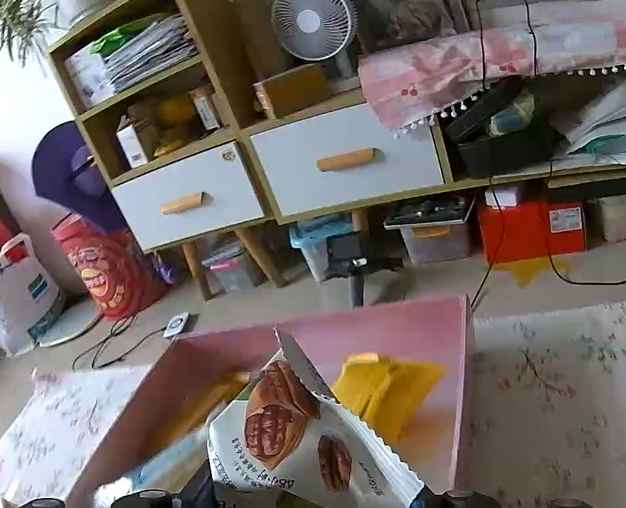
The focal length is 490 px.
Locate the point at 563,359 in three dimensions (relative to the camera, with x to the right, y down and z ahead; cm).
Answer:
(16.9, 6.4, 29.7)

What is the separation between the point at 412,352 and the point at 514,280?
67.7cm

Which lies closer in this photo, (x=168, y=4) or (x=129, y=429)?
(x=129, y=429)

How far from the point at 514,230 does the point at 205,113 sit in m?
0.750

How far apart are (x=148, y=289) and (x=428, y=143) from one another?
90.4cm

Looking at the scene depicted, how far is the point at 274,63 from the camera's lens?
1042 millimetres

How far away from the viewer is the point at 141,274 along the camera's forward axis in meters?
1.387

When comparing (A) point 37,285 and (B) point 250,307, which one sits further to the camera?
(A) point 37,285

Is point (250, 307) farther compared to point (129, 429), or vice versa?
point (250, 307)

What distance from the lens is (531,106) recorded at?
31.64 inches

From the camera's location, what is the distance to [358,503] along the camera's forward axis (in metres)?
0.107

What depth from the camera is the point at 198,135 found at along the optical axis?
1.154 m

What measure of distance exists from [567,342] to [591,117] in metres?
0.730

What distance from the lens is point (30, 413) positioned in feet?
1.569

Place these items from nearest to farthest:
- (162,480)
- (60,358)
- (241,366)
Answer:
(162,480), (241,366), (60,358)

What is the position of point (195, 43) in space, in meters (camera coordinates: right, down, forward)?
(-0.235, -0.443, 0.935)

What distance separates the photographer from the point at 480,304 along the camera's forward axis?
2.977 feet

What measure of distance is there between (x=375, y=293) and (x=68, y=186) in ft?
2.748

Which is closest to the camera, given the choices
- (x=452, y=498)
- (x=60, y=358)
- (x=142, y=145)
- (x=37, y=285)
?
(x=452, y=498)

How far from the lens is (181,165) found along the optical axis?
107.0 cm

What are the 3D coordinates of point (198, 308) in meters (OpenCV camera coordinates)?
(-0.304, 0.139, 1.283)

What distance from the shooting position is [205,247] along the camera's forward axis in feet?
4.129

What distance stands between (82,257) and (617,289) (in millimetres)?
1346
